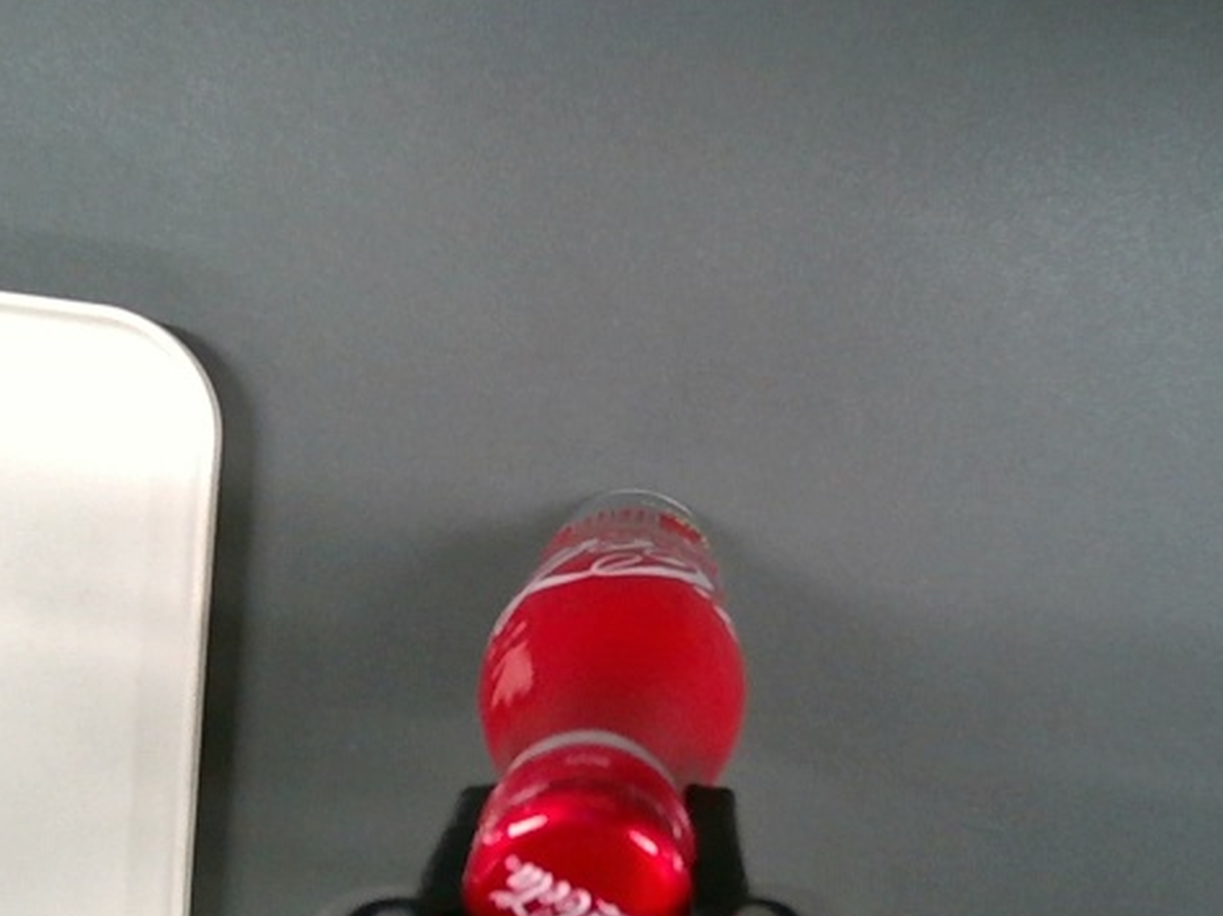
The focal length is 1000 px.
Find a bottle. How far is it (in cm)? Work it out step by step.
Pixel: (615, 667)
Edge pixels: (480, 716), (718, 775)
Apparent span = √((718 − 480)² + (775 − 716)²) = 245 px
Actual span ≈ 4.2 cm
Distance from the camera = focal length × actual span / apparent span = 1000 × 4.2 / 245 = 17.1 cm
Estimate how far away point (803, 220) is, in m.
0.281
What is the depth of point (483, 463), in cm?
28.8
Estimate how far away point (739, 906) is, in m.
0.112
